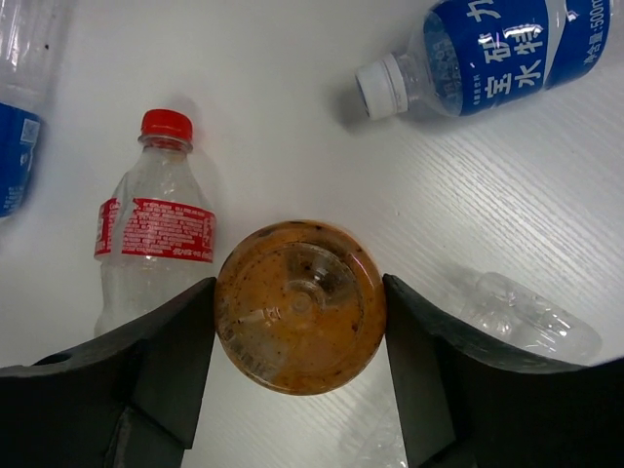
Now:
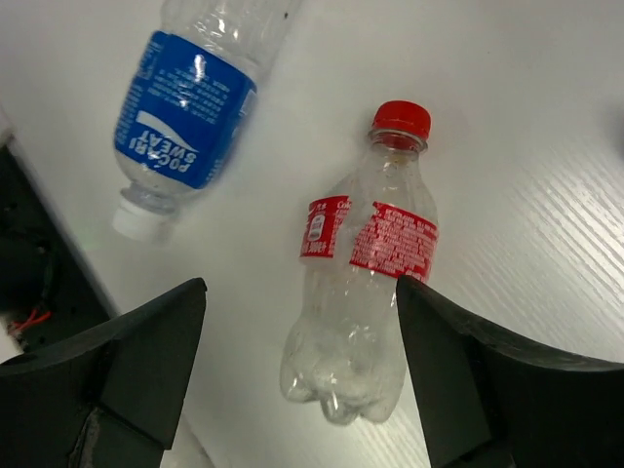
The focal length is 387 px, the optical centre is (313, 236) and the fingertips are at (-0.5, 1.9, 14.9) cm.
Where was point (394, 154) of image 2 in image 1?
[162, 155]
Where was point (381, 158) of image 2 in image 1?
[151, 160]
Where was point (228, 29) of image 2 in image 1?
out of view
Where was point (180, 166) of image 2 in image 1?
out of view
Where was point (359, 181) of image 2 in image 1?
[126, 183]
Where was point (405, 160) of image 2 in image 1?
[172, 158]
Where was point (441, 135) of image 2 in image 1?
[209, 131]
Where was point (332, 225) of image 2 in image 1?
[108, 225]
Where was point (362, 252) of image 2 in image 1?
[130, 241]
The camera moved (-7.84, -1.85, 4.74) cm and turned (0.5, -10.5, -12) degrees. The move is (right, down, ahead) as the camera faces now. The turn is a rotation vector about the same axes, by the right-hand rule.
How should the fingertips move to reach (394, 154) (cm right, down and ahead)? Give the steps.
In image 1: (162, 155)
Lens distortion: small
Without the rotation = (162, 155) rotated by (-0.5, 10.5, 12) degrees = (257, 141)
Shift in x = 257 − 394 = -137 px
Pixels from centre = 257 − 313 = -56 px
Depth = (focal length × move right − pixels from centre × move ahead) ÷ shift = (387 × (-7.84) − (-56) × 4.74) ÷ (-137) = (-3034.08 − (-265.44)) ÷ (-137) = -2768.64 ÷ (-137) = 20.2 cm
Right of the camera = (x − centre x) × depth ÷ focal length = (394 − 313) × 20.2 ÷ 387 = 4.2 cm
Down from the camera = (y − centre y) × depth ÷ focal length = (154 − 236) × 20.2 ÷ 387 = -4.3 cm
From the fingertips = (right, down, depth) − fingertips = (4.2, -4.3, 20.2) − (-0.5, 1.9, 14.9) = (4.7, -6.2, 5.3) cm
Between the fingers? no
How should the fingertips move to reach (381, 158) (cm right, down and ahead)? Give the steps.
In image 1: (151, 160)
Lens distortion: small
Without the rotation = (151, 160) rotated by (-0.5, 10.5, 12) degrees = (246, 144)
Shift in x = 246 − 381 = -135 px
Pixels from centre = 246 − 313 = -67 px
Depth = (focal length × move right − pixels from centre × move ahead) ÷ shift = (387 × (-7.84) − (-67) × 4.74) ÷ (-135) = (-3034.08 − (-317.58)) ÷ (-135) = -2716.5 ÷ (-135) = 20.1 cm
Right of the camera = (x − centre x) × depth ÷ focal length = (381 − 313) × 20.1 ÷ 387 = 3.5 cm
Down from the camera = (y − centre y) × depth ÷ focal length = (158 − 236) × 20.1 ÷ 387 = -4.1 cm
From the fingertips = (right, down, depth) − fingertips = (3.5, -4.1, 20.1) − (-0.5, 1.9, 14.9) = (4.0, -6.0, 5.2) cm
Between the fingers? no
